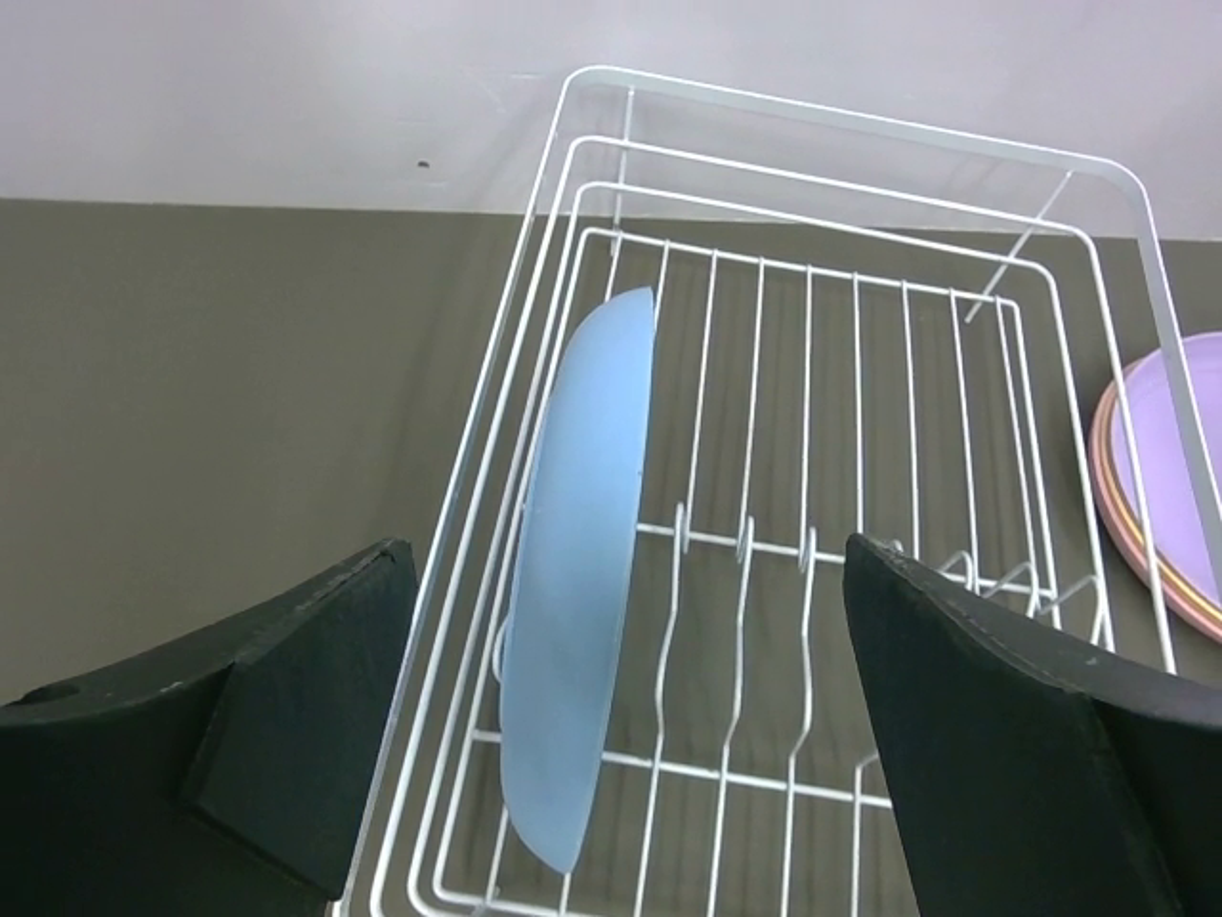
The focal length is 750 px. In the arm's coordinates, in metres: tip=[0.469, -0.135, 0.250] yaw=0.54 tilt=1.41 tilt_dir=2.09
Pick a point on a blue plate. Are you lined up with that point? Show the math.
Blue plate: at (573, 593)
Where the gripper would land if lowered vertically: (608, 621)
Gap right in the picture ≈ -0.009 m
Gap up in the picture ≈ 0.007 m
Picture right, in the arm's axes = (cos(yaw), sin(yaw)) = (cos(0.54), sin(0.54)) = (0.858, 0.514)
Picture up, in the arm's axes = (-sin(yaw), cos(yaw)) = (-0.514, 0.858)
Move = gap right * picture right + gap up * picture up = -0.009 * (0.858, 0.514) + 0.007 * (-0.514, 0.858) = (-0.011, 0.001) m
Target = tip + move = (0.469, -0.135) + (-0.011, 0.001) = (0.458, -0.134) m
Length of the move = sqrt((-0.011)^2 + 0.001^2) = 0.011 m
Lined up (within 0.02 m)? 0.011 < 0.02, so yes
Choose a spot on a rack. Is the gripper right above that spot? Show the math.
Rack: at (860, 155)
Where the gripper would land if lowered vertically: (608, 621)
Gap right in the picture ≈ 0.158 m
Gap up in the picture ≈ 0.333 m
Picture right, in the arm's axes = (cos(yaw), sin(yaw)) = (cos(0.54), sin(0.54)) = (0.858, 0.514)
Picture up, in the arm's axes = (-sin(yaw), cos(yaw)) = (-0.514, 0.858)
Move = gap right * picture right + gap up * picture up = 0.158 * (0.858, 0.514) + 0.333 * (-0.514, 0.858) = (-0.036, 0.367) m
Target = tip + move = (0.469, -0.135) + (-0.036, 0.367) = (0.433, 0.232) m
Length of the move = sqrt((-0.036)^2 + 0.367^2) = 0.369 m
Lined up (within 0.02 m)? 0.369 >= 0.02, so no
